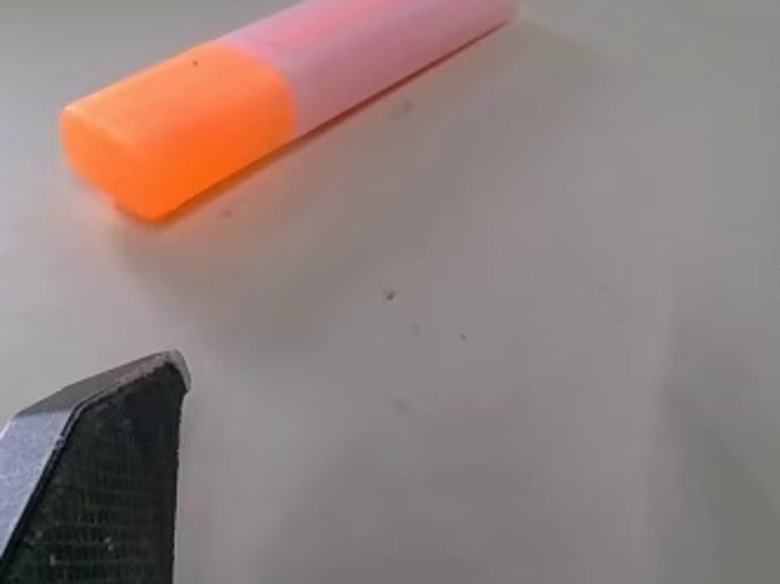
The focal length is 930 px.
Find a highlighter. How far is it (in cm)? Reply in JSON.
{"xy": [170, 133], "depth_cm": 15.6}
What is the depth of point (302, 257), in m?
0.152
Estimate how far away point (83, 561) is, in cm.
7.4
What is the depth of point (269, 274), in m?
0.149
